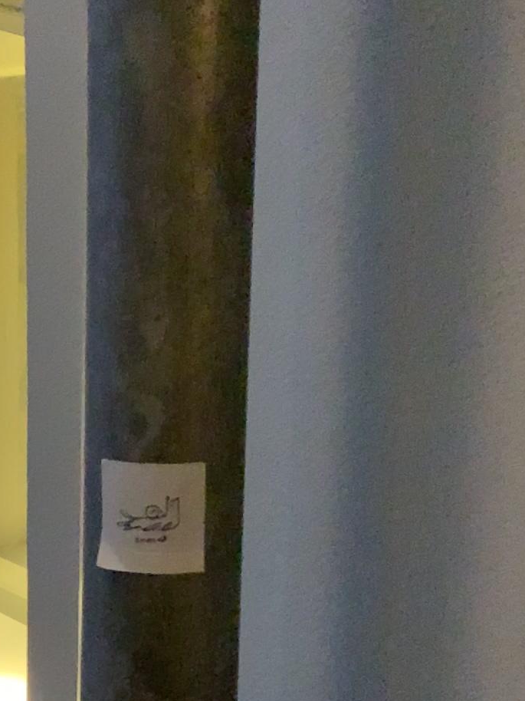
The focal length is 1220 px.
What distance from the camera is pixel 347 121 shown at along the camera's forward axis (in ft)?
2.06

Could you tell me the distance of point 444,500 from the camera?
602 millimetres

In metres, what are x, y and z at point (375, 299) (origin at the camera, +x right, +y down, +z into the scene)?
(0.06, -0.03, 0.63)

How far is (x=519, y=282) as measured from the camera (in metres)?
0.56

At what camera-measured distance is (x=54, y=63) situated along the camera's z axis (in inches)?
33.2

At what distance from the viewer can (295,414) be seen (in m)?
0.67

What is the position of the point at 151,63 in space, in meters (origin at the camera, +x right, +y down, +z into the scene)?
(-0.05, -0.12, 0.51)

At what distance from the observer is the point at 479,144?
574 millimetres

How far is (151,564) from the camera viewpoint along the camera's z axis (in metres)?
0.53

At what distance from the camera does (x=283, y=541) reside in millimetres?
685

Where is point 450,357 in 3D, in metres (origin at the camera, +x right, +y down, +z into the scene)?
(0.09, 0.00, 0.59)

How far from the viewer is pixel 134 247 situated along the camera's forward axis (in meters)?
0.52
